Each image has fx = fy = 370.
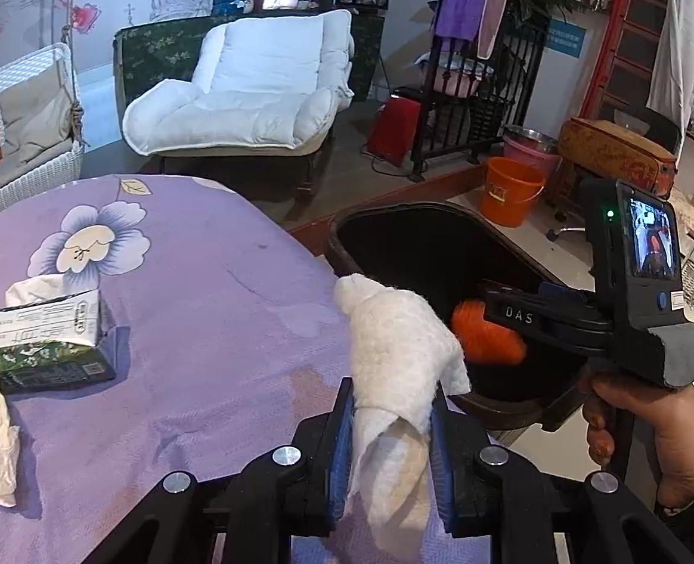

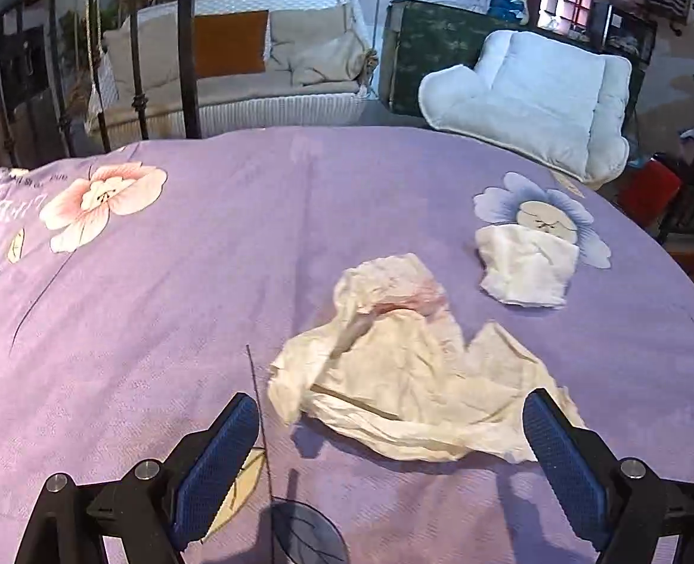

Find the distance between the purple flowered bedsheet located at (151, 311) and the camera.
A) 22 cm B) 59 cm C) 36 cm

A)

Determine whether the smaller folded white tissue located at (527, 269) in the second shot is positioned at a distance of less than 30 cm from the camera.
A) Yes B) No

A)

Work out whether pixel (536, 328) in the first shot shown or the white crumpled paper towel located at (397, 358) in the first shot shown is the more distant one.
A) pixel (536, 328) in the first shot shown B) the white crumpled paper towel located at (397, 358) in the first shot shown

A)

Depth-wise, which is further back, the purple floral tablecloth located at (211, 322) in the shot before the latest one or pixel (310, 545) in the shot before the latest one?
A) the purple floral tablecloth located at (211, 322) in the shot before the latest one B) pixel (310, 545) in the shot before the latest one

A)

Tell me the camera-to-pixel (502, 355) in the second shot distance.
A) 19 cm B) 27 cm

A)

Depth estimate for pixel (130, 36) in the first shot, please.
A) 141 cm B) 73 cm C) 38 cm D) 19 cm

A)

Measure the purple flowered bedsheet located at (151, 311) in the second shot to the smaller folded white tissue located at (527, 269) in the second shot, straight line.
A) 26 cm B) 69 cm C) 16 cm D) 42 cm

A)

